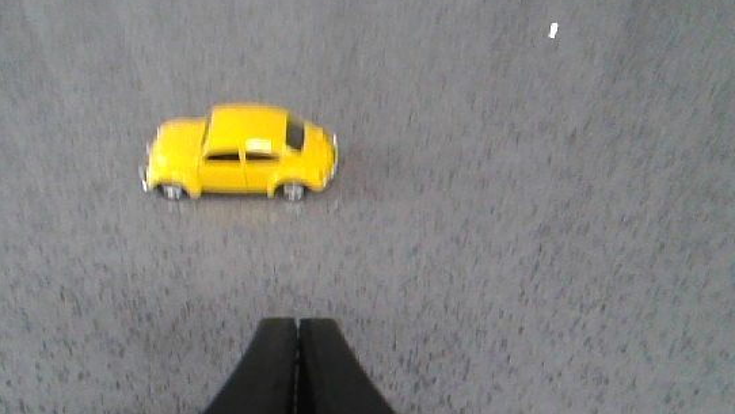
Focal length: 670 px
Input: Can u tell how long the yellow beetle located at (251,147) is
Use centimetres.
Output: About 10.7 centimetres.
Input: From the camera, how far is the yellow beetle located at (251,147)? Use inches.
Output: About 13.9 inches.
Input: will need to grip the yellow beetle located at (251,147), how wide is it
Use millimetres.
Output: About 49 millimetres.
